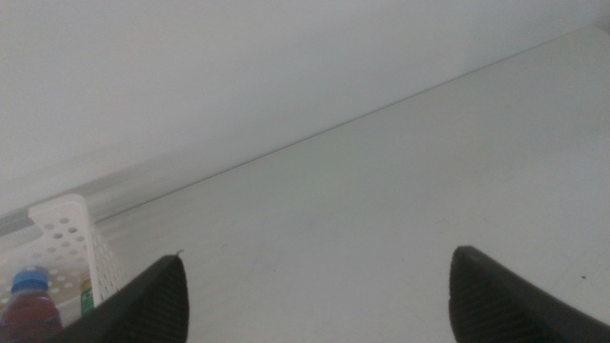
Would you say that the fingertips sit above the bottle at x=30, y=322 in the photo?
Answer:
yes
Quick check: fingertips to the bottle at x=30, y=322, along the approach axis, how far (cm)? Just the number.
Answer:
24.5
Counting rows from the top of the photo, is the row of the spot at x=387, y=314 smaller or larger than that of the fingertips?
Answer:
larger
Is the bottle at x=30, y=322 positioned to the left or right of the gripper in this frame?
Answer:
left
